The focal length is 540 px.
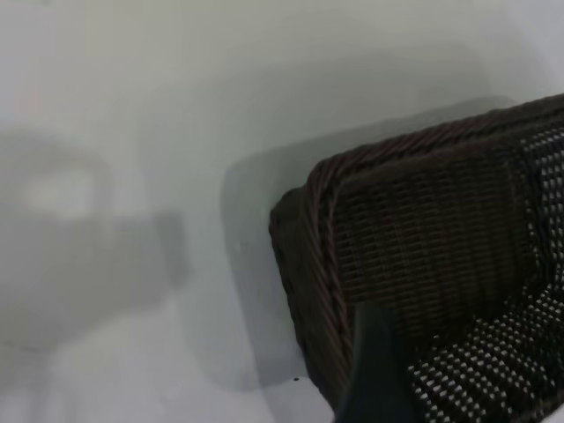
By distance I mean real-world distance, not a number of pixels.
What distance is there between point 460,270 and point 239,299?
0.619 feet

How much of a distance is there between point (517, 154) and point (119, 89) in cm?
32.7

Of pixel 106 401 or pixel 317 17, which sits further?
pixel 317 17

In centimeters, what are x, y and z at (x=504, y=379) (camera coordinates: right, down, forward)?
(15.5, 11.6, 39.0)

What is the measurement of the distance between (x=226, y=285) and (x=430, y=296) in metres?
0.17

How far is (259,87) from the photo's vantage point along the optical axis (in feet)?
1.20

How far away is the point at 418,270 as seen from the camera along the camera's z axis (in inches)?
16.43

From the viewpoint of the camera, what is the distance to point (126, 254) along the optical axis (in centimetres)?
32.4

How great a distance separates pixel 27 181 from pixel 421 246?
0.28 metres

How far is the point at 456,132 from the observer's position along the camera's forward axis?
0.32 meters

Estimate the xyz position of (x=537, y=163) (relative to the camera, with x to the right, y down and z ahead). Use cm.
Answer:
(21.0, -4.6, 46.0)

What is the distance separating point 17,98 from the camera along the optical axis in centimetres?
29.9

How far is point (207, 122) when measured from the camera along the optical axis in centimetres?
34.9

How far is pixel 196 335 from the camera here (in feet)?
1.13

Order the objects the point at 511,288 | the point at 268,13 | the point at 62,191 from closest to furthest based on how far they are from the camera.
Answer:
the point at 62,191 < the point at 268,13 < the point at 511,288

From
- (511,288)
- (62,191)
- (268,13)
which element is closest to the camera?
(62,191)

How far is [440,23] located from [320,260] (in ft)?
0.88

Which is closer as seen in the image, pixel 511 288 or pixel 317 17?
pixel 317 17

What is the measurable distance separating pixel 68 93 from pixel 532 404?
35.7cm

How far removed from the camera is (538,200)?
463 mm

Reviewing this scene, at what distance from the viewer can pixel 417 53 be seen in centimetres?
43.0

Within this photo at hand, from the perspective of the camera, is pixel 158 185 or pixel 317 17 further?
pixel 317 17

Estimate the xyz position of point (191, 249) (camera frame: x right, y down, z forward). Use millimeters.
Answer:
(-61, 20, 343)
